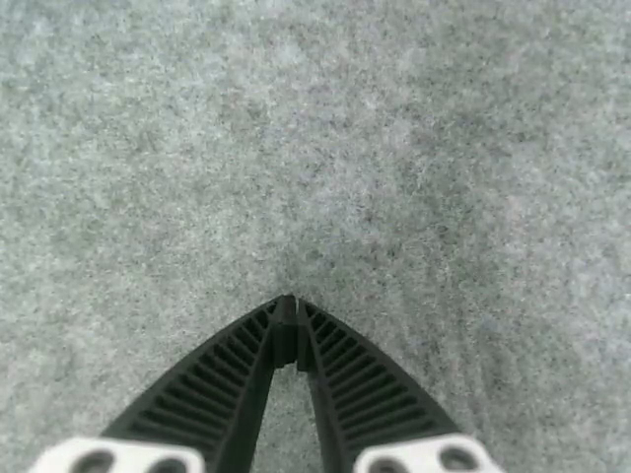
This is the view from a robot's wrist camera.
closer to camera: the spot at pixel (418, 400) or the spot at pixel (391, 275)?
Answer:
spot at pixel (418, 400)
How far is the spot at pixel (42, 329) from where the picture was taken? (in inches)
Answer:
5.3
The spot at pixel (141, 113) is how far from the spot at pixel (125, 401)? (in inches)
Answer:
3.5
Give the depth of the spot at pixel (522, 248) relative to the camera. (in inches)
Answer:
5.6
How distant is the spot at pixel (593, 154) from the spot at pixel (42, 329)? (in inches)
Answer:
7.2
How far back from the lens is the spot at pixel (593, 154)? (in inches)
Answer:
5.7
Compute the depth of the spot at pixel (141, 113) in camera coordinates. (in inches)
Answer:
5.6
